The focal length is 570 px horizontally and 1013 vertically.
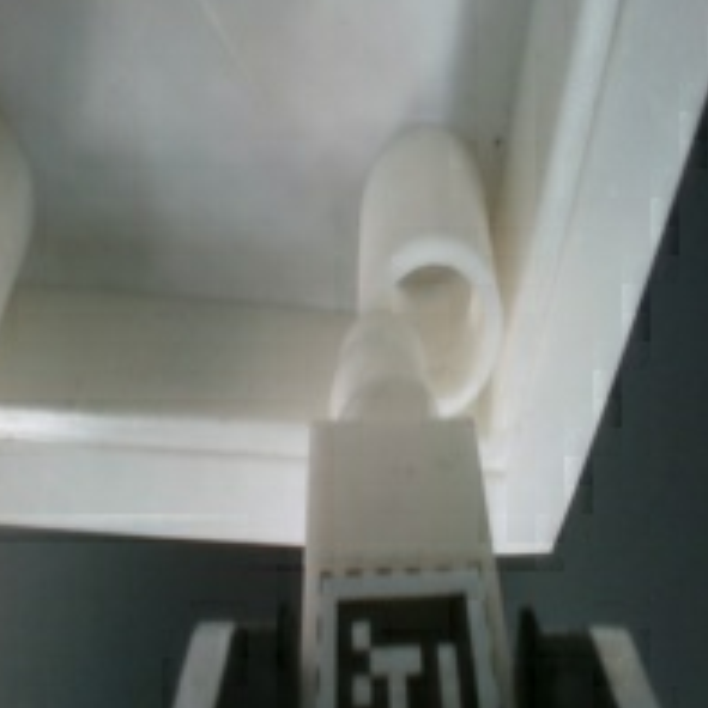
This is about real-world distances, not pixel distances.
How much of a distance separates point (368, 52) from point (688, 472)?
0.146 m

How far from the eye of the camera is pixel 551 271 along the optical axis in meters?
0.127

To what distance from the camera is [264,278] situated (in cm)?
16.0

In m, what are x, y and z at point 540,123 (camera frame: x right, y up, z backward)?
(0.040, 0.028, -0.121)

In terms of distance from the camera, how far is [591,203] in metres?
0.120

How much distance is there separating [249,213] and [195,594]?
0.107 meters

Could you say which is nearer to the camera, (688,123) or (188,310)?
(688,123)

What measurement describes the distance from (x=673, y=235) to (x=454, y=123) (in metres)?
0.068

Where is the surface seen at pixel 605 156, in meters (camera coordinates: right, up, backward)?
(0.052, 0.023, -0.116)

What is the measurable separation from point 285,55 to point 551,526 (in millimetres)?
105

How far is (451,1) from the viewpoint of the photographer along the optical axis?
0.130 m

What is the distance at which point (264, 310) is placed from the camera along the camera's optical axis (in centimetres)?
16.3

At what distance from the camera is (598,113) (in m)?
0.112

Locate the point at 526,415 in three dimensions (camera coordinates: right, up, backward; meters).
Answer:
(0.045, -0.009, -0.145)

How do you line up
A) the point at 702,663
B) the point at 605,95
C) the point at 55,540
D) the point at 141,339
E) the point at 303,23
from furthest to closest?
the point at 702,663 → the point at 55,540 → the point at 141,339 → the point at 303,23 → the point at 605,95

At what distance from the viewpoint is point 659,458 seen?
0.196 metres

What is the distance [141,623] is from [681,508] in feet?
0.682

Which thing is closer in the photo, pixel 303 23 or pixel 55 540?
pixel 303 23

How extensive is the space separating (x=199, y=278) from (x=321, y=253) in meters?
0.034

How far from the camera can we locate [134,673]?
0.243 m

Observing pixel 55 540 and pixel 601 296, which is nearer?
pixel 601 296

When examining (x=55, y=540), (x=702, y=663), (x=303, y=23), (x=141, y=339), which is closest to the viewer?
(x=303, y=23)

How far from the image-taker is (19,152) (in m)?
0.141
